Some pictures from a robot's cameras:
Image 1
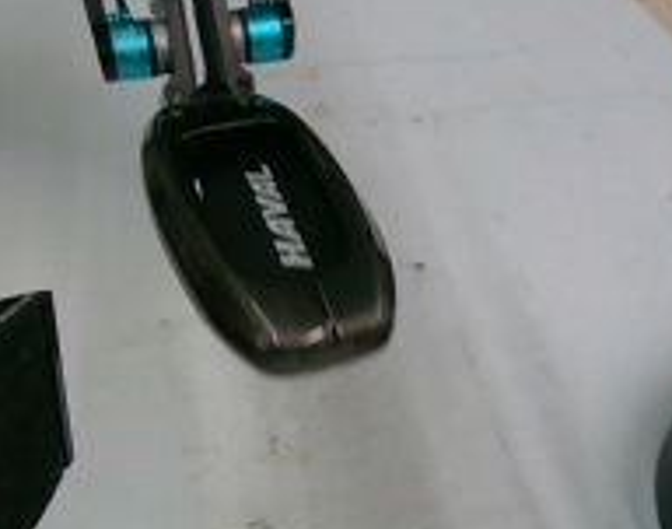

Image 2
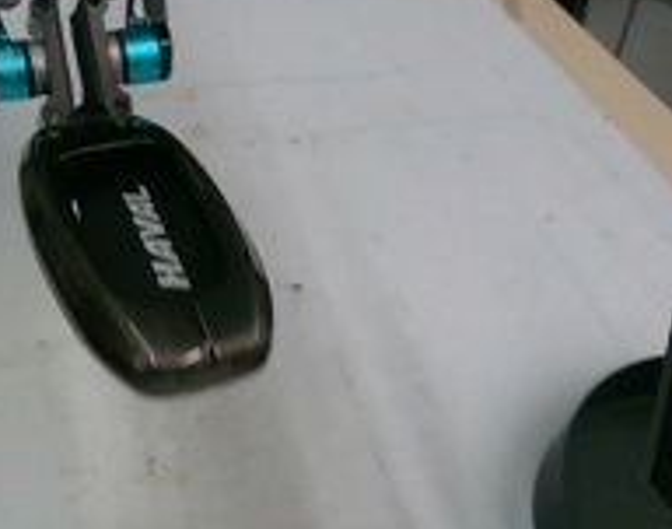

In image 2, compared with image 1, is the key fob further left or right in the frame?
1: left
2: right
1
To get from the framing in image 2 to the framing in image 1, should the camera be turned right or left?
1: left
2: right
1
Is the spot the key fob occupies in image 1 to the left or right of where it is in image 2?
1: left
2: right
2
